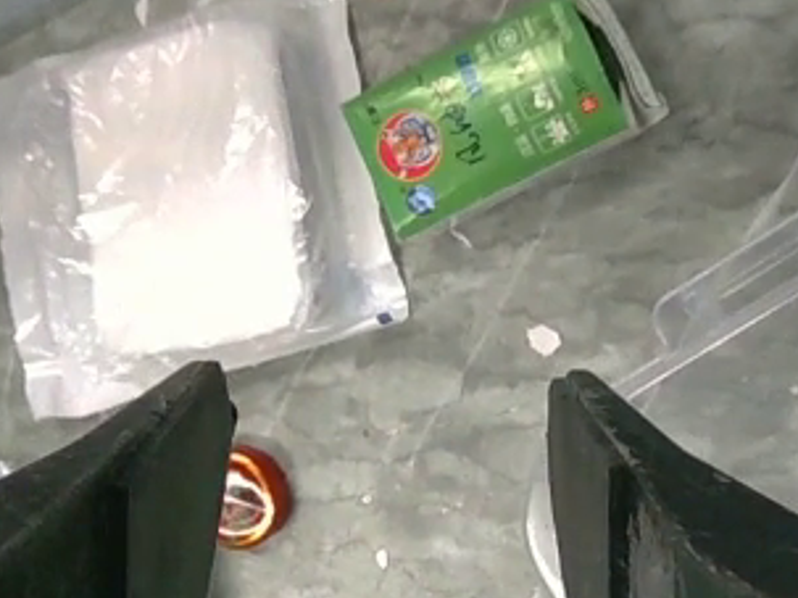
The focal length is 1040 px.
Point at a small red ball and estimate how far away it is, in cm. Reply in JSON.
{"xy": [254, 493], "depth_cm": 25.9}
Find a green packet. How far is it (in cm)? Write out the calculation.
Location: (501, 114)
Edges: (366, 172), (631, 44)
Apparent size = sqrt((631 - 366)^2 + (172 - 44)^2) = 294 px
True size ≈ 6.3 cm
Distance from the camera = focal length * true size / apparent size = 1040 * 6.3 / 294 = 22.3 cm
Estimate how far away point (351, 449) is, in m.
0.255
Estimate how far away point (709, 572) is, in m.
0.074
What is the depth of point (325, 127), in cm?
25.1
